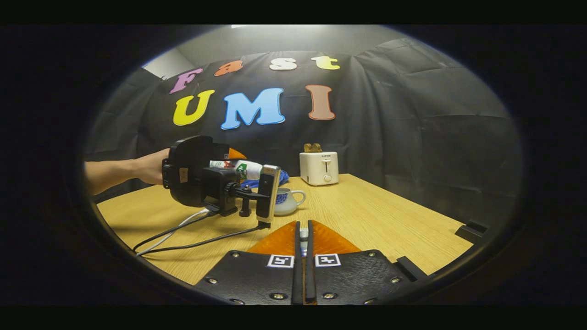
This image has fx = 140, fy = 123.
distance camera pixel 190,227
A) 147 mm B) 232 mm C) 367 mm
B
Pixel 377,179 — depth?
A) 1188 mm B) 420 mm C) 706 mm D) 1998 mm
C
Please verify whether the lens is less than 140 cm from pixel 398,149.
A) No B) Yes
B
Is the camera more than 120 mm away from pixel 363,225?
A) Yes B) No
A
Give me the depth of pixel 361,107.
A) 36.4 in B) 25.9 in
B
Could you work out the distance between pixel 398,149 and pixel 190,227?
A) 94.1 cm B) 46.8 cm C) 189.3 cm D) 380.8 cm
A
